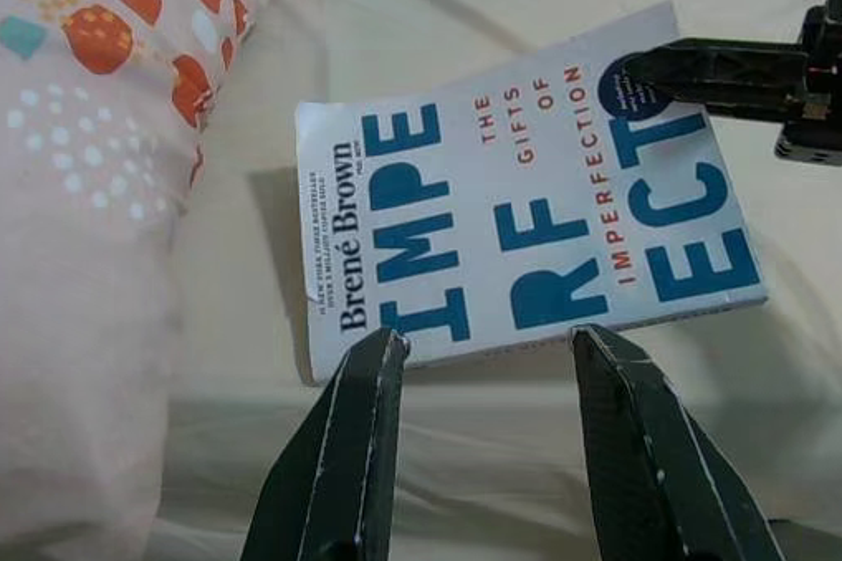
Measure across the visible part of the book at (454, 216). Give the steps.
True span ≈ 19.5 cm
Endpoints: (302, 255), (718, 151)
Apparent span = √((718 - 302)² + (255 - 151)²) = 429 px
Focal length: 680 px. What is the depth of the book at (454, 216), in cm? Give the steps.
Distance from the camera = focal length × true span / apparent span = 680 × 19.5 / 429 = 30.9 cm
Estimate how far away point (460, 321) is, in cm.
30.4
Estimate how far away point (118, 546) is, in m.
0.25
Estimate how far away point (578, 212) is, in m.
0.31
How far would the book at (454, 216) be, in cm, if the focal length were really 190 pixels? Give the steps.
Distance from the camera = focal length × true span / apparent span = 190 × 19.5 / 429 = 8.6 cm
